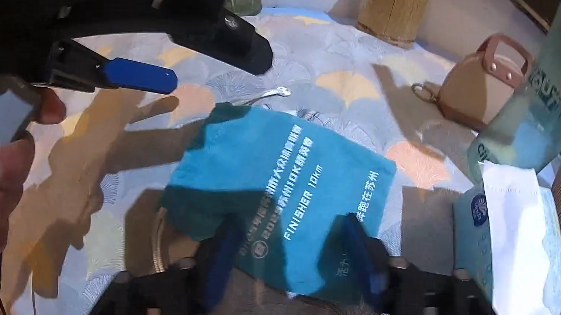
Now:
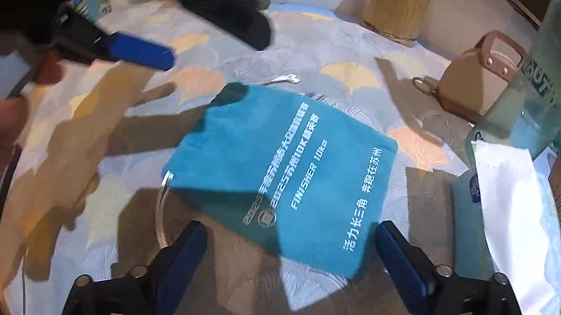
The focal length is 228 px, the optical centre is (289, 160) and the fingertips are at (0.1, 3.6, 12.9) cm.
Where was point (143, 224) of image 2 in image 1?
[143, 248]
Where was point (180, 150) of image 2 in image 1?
[177, 172]
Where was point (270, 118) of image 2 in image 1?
[262, 145]
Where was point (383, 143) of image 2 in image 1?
[380, 165]
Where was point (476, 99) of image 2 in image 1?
[479, 107]
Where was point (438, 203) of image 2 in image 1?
[438, 226]
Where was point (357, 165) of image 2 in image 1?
[352, 191]
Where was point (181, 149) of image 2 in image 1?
[177, 171]
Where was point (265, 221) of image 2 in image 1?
[258, 252]
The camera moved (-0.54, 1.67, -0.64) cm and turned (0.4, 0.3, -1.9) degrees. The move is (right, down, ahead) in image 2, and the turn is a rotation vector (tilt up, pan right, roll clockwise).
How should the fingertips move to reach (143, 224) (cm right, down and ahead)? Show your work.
In image 1: (143, 248)
Lens distortion: too large to triangulate
Depth by eye ≈ 11.0 cm
Right of the camera ≈ -8.5 cm
Down from the camera ≈ 3.7 cm
Offset = (right, down, depth) - fingertips = (-8.5, 3.7, 11.0) - (0.1, 3.6, 12.9) = (-8.6, 0.1, -1.9) cm
Would the fingertips close on that exact spot? no
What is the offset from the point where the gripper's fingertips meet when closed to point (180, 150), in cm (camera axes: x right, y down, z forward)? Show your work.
In image 1: (177, 172)
Lens distortion: too large to triangulate
Depth by eye ≈ 12.5 cm
Right of the camera ≈ -6.4 cm
Down from the camera ≈ -0.6 cm
Offset = (right, down, depth) - fingertips = (-6.4, -0.6, 12.5) - (0.1, 3.6, 12.9) = (-6.5, -4.2, -0.4) cm
Would the fingertips close on that exact spot? no
